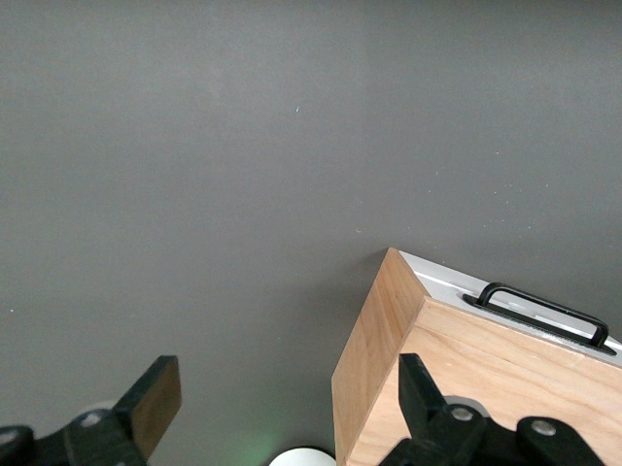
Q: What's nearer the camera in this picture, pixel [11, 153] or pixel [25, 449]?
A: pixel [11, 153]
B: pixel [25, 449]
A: B: pixel [25, 449]
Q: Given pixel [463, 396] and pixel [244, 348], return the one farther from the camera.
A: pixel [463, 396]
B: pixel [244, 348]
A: B: pixel [244, 348]
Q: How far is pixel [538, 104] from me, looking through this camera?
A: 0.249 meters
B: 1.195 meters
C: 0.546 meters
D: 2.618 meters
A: C: 0.546 meters
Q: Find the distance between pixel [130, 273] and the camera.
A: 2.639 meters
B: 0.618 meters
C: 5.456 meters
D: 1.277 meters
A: B: 0.618 meters
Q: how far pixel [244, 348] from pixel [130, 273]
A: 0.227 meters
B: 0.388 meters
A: A: 0.227 meters
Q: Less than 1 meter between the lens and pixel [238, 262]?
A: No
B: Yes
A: B: Yes
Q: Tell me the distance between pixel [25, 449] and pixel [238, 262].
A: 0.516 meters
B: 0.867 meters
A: A: 0.516 meters
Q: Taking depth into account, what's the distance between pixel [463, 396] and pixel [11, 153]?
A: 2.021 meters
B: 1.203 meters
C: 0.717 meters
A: C: 0.717 meters
